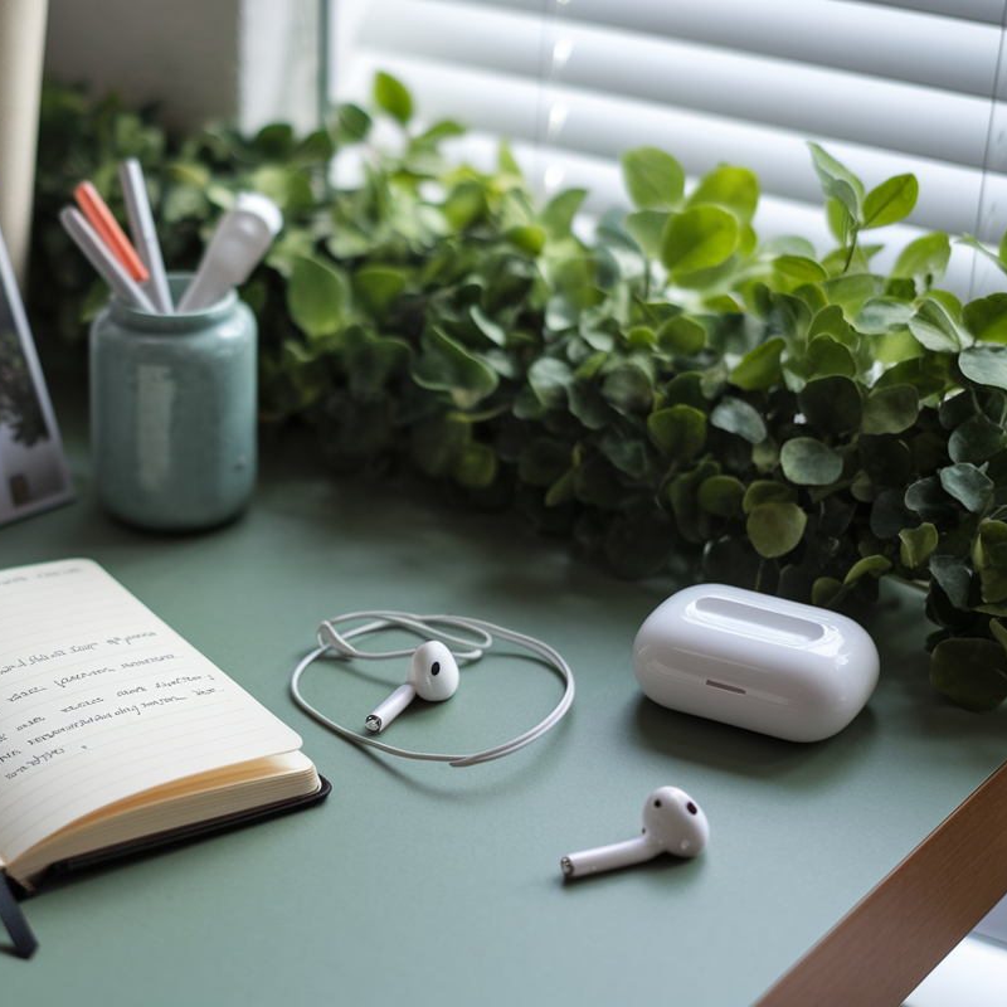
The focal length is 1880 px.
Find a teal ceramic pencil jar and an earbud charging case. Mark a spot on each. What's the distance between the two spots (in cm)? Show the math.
Teal ceramic pencil jar: at (173, 413), depth ≈ 55.7 cm
Earbud charging case: at (757, 661), depth ≈ 47.3 cm
Offset across the image ≈ 16.4 cm
Depth offset = 55.7 − 47.3 = 8.4 cm
Total distance = √(offset across the image² + depth offset²) = √(16.4² + 8.4²) = 18.4 cm
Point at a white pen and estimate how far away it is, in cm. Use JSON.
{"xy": [145, 234], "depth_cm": 56.5}
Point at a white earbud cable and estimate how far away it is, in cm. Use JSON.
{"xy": [432, 631], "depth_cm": 52.6}
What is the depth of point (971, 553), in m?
0.489
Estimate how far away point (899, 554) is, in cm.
50.3
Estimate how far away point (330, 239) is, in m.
0.620
